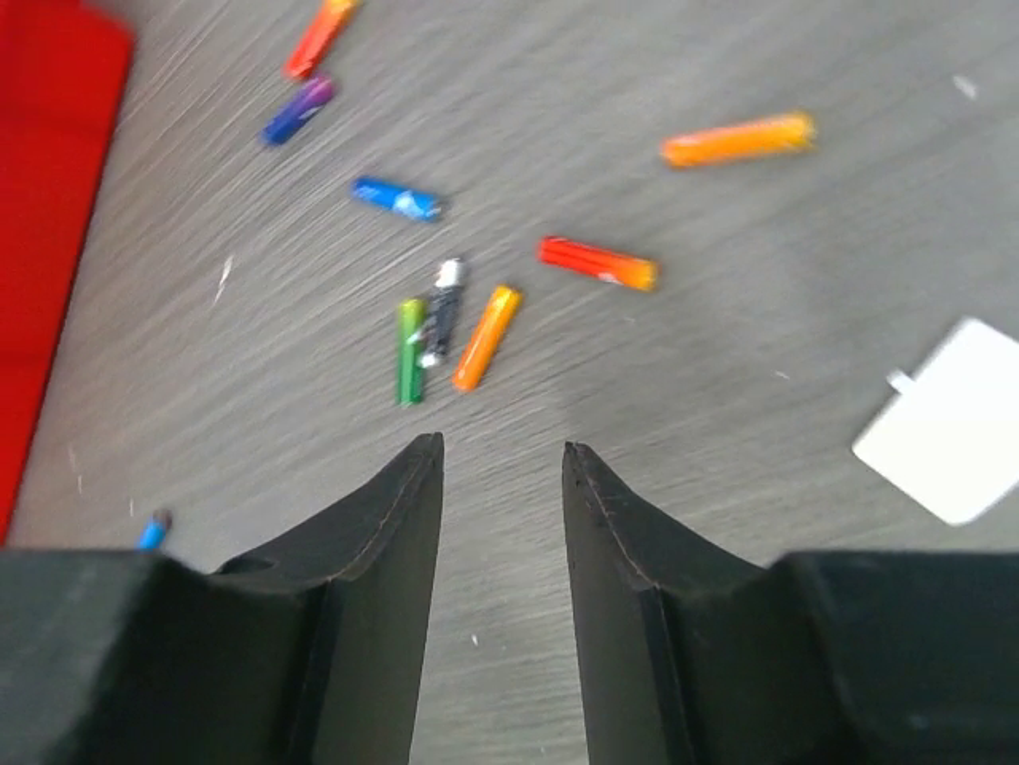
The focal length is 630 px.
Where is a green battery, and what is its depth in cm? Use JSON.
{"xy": [411, 311], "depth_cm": 25.1}
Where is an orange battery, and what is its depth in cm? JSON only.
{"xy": [503, 302], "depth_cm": 23.2}
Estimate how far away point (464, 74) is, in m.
0.243
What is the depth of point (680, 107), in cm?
20.6
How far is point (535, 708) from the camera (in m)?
0.244
